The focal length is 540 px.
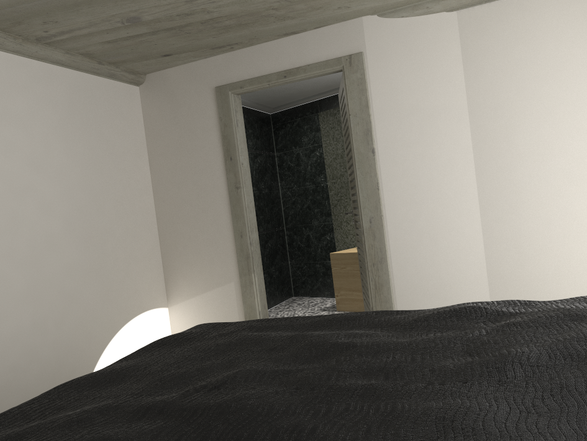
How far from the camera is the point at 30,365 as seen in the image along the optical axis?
417cm

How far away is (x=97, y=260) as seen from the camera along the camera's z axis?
4854 mm

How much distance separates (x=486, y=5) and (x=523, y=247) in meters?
1.83

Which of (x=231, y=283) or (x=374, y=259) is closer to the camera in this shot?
(x=374, y=259)

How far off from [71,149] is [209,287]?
167 centimetres

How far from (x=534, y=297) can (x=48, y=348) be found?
3.60 m

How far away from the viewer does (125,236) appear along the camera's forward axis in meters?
5.19

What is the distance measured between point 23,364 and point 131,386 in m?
2.47

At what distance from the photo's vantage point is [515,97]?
3803mm

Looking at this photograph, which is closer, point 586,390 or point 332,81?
point 586,390

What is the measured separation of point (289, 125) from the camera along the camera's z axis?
319 inches

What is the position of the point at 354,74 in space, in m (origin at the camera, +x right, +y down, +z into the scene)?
(0.49, -1.18, 4.33)

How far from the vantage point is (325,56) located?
4.47 m

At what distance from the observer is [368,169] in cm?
434

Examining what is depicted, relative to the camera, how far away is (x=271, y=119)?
8.38m

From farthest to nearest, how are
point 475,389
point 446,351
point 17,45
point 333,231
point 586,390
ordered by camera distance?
point 333,231 > point 17,45 > point 446,351 > point 475,389 > point 586,390

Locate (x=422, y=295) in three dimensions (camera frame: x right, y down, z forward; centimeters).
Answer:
(102, 60, 424)

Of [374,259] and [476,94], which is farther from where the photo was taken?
[374,259]

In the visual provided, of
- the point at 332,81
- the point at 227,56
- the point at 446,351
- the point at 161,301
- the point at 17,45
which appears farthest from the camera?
the point at 332,81

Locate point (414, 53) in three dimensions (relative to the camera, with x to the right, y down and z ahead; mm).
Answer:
(939, -1302, 4129)

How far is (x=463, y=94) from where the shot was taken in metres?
4.01

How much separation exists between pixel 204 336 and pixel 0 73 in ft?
8.92

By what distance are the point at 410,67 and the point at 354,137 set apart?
28.1 inches
